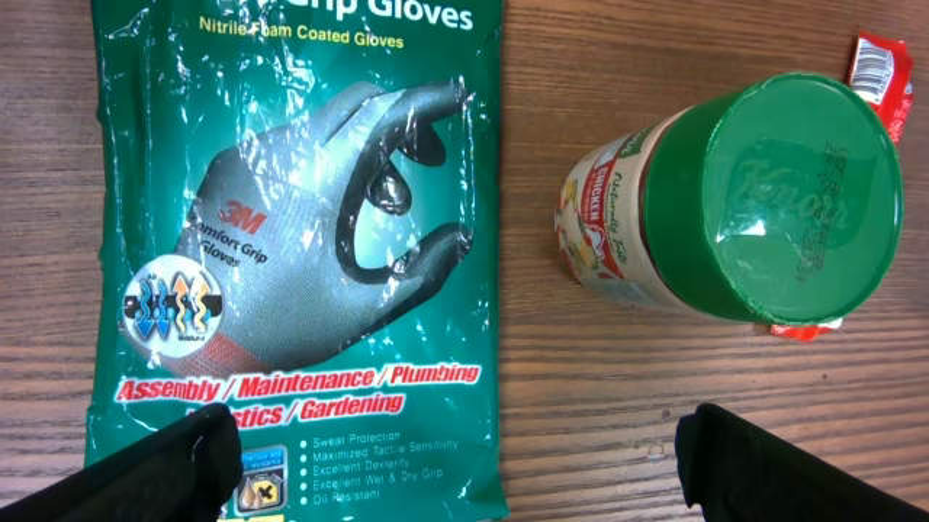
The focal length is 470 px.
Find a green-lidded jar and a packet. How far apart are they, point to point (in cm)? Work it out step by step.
Green-lidded jar: at (730, 218), depth ~ 11.6 cm
Packet: at (301, 110), depth ~ 15.5 cm
Difference in the image plane ~ 12.6 cm
Depth difference = 15.5 - 11.6 = 3.9 cm
Straight-line distance = sqrt(difference in the image plane**2 + depth difference**2) = sqrt(12.6**2 + 3.9**2) = 13.2 cm
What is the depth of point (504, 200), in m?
0.189
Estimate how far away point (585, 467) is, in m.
0.198
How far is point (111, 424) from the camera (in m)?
0.144
